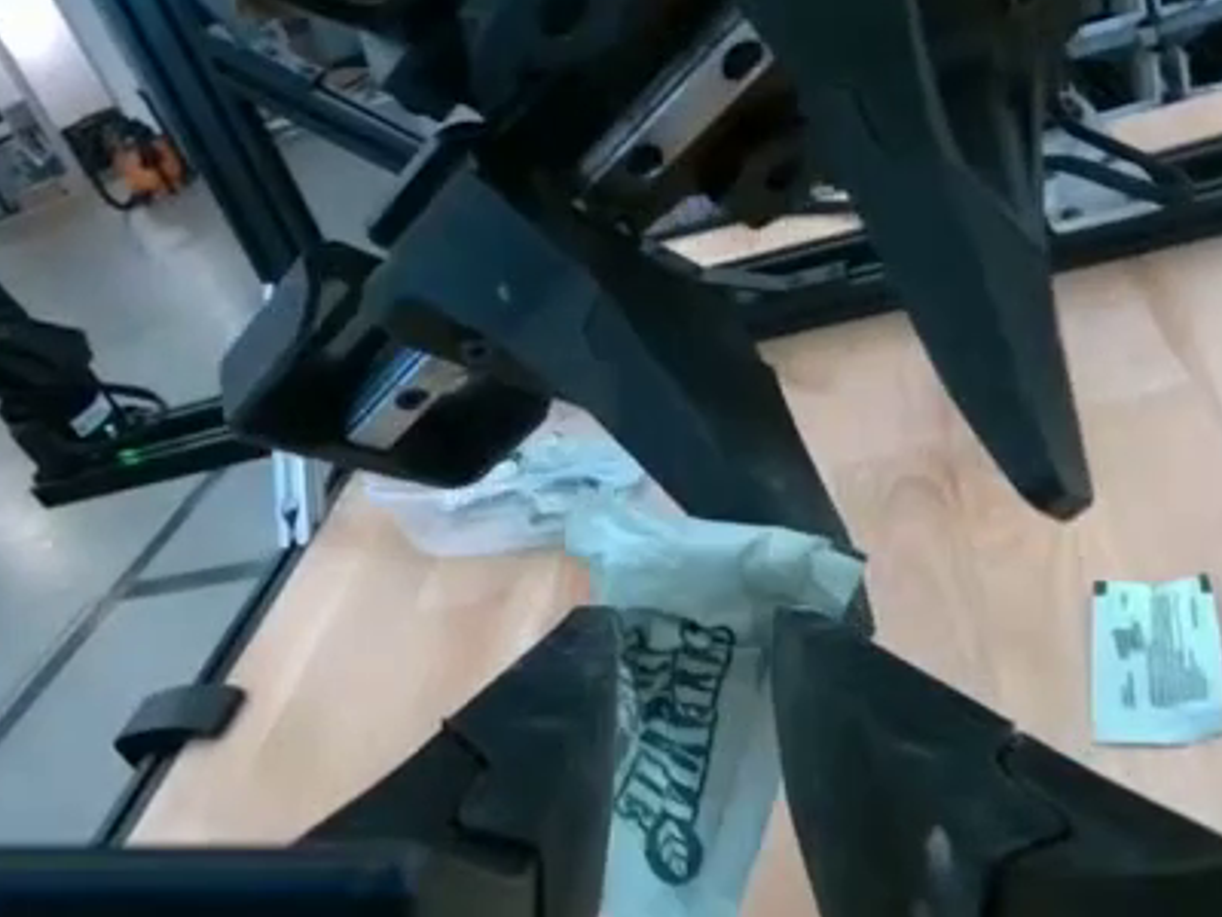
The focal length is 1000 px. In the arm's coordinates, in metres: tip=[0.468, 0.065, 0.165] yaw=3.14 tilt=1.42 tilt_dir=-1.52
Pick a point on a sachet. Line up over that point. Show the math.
Sachet: pixel (676, 732)
Spot straight below the gripper: (735, 755)
Gap right in the image ~ -0.006 m
Gap up in the image ~ 0.000 m
Image right, in the arm's axes = (cos(yaw), sin(yaw)) = (cos(3.14), sin(3.14)) = (-1.000, 0.002)
Image up, in the arm's axes = (-sin(yaw), cos(yaw)) = (-0.002, -1.000)
Move = gap right * image right + gap up * image up = -0.006 * (-1.000, 0.002) + 0.000 * (-0.002, -1.000) = (0.006, 0.000) m
Goal = tip + move = (0.468, 0.065) + (0.006, 0.000) = (0.474, 0.065) m
Length of the move = sqrt(0.006**2 + 0.000**2) = 0.006 m
Already lined up (within 0.02 m)? 0.006 < 0.02, so yes
